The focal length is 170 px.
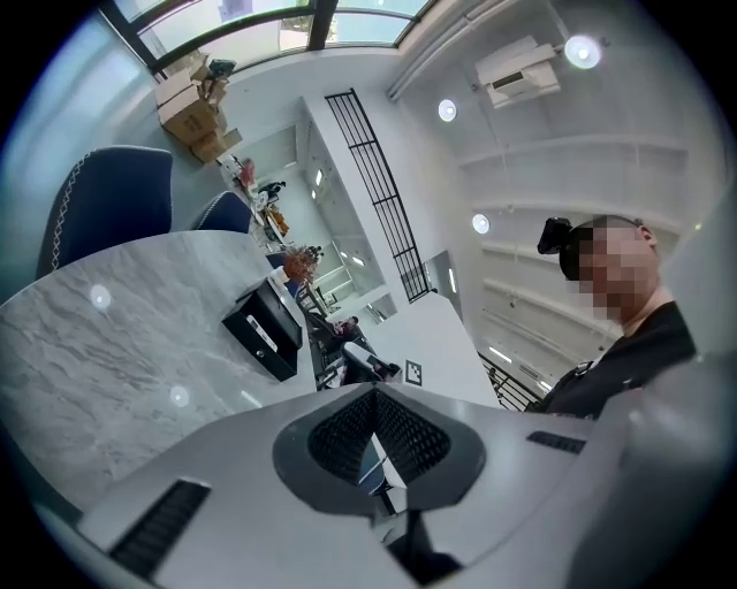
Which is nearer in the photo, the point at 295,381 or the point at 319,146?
the point at 295,381

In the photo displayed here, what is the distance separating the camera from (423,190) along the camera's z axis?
4.10 meters

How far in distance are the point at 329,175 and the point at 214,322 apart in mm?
4822

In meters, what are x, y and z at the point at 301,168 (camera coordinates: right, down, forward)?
(-2.369, -4.362, 4.884)

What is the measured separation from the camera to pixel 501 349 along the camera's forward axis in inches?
235.08

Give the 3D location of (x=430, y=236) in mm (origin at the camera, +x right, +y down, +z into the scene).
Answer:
(1657, -1708, 4619)

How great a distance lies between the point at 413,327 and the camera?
13.101ft

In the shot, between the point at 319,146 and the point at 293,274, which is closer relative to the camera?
the point at 293,274

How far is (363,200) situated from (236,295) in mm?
4127

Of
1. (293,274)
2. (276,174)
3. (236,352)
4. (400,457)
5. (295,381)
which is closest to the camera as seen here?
(400,457)

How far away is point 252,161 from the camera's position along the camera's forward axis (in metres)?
3.70

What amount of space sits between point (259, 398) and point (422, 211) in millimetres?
4989

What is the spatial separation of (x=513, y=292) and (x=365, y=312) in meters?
4.92

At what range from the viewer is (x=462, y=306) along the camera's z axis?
5900 mm

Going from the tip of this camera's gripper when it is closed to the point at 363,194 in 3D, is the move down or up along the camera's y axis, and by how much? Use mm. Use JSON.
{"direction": "up", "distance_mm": 2498}

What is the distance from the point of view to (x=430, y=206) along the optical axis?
4.30 m

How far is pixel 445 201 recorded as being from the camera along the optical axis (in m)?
4.34

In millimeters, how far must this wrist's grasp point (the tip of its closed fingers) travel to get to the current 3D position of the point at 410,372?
288

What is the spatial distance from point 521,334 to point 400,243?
5330 millimetres

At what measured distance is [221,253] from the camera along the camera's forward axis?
18.00 inches

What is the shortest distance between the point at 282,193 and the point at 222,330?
6461mm

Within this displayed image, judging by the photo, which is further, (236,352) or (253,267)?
(253,267)

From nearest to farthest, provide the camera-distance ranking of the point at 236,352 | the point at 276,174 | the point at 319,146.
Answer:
the point at 236,352
the point at 319,146
the point at 276,174

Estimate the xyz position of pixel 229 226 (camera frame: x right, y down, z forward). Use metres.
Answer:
(-0.614, -0.309, 0.604)

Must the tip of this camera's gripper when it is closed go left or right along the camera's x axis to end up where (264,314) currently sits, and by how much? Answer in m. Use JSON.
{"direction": "left", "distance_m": 0.331}

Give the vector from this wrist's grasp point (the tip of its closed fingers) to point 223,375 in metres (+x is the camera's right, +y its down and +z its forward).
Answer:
(-0.288, 0.097, 0.146)

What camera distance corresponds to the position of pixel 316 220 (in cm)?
565.1
